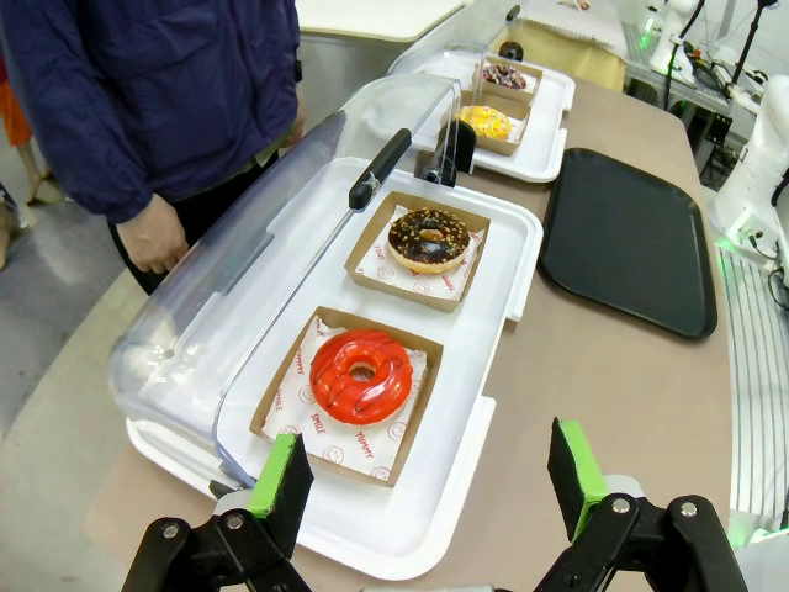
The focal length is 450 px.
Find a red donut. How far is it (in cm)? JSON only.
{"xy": [360, 401], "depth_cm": 36.7}
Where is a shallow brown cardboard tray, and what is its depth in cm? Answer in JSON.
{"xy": [333, 317], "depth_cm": 43.2}
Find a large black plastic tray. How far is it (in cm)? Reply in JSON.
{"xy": [623, 246], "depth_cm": 56.4}
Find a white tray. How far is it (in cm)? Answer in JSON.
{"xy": [390, 533], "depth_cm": 33.1}
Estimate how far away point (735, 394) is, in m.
0.580
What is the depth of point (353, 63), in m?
1.967
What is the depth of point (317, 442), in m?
0.379
